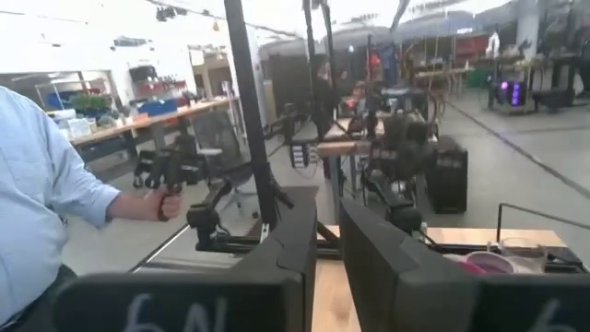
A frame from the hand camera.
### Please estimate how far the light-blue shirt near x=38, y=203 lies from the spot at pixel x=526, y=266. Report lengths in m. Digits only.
1.18

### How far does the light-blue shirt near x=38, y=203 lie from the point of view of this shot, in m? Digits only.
0.72

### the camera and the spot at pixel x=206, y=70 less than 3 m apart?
No.

